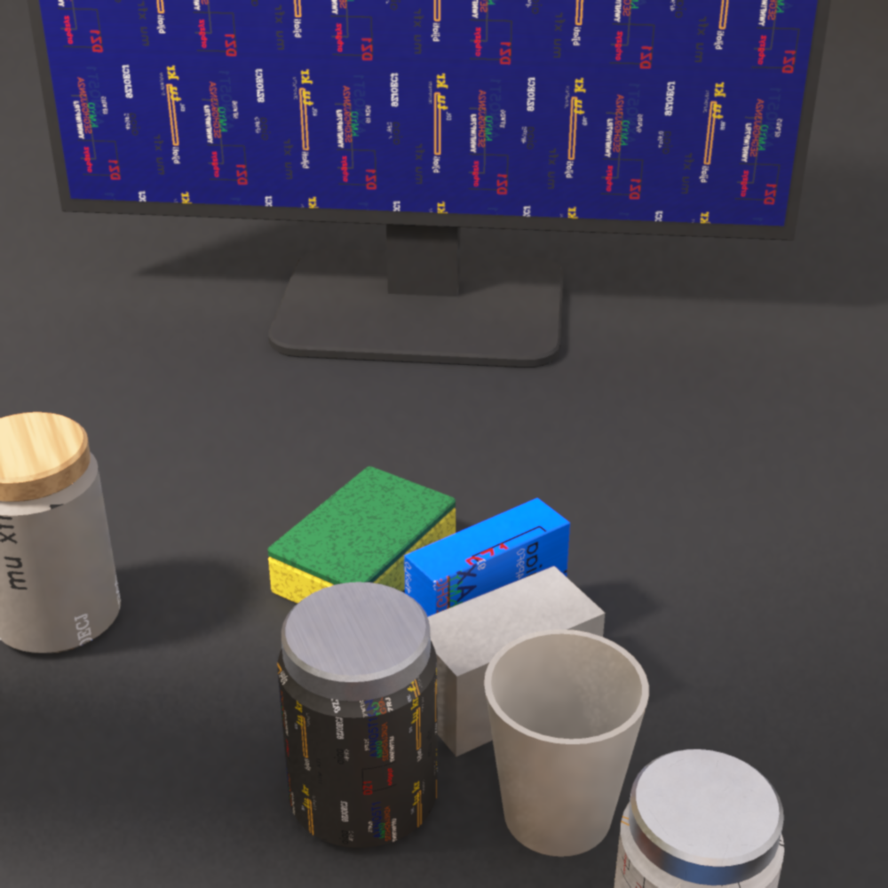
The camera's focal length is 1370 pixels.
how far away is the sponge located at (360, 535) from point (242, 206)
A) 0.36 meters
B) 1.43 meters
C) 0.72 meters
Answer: A
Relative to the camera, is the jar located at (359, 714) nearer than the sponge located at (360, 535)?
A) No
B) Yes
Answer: B
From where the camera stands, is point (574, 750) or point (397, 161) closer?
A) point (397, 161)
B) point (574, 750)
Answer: B
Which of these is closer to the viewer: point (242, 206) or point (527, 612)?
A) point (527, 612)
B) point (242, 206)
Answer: A
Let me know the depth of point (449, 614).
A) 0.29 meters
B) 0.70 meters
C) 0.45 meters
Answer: B
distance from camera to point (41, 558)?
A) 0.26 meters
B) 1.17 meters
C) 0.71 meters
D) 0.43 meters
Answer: C
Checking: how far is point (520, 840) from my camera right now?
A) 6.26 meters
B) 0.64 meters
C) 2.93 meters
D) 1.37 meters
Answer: B
